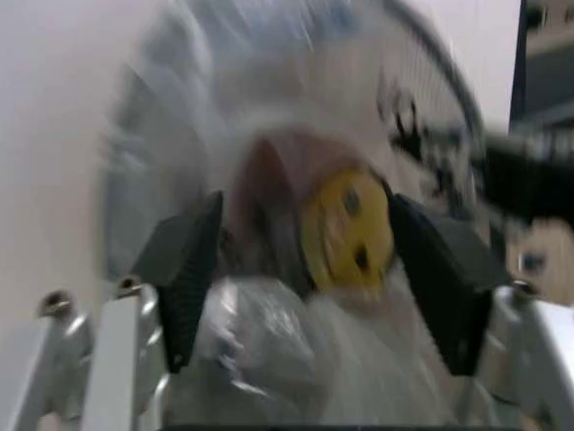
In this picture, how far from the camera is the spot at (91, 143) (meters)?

0.40 m

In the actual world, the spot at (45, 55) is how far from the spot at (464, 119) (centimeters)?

43 cm

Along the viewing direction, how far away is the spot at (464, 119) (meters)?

0.22 m

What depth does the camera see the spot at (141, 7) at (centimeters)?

38 cm

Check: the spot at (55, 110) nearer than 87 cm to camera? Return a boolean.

True

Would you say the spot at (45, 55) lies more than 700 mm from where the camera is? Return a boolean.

False

